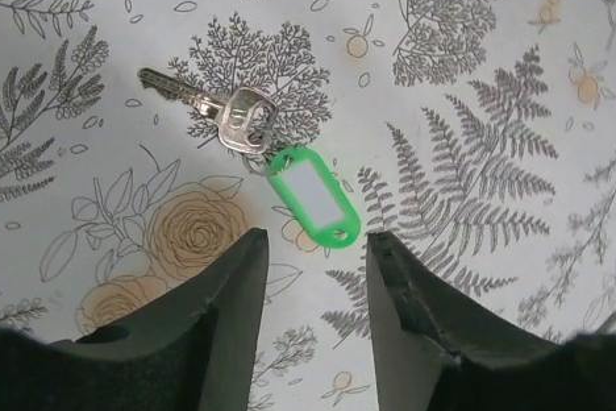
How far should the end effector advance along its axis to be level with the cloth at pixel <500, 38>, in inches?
Roughly 4.5 in ahead of the tips.
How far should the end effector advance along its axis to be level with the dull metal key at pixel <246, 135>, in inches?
Roughly 2.3 in ahead of the tips.
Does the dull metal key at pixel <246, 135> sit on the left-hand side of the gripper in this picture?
Yes.
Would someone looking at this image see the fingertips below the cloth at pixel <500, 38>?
Yes.
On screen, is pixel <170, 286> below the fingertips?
Yes.
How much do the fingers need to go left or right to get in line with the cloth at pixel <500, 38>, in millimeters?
Roughly 83 mm right.
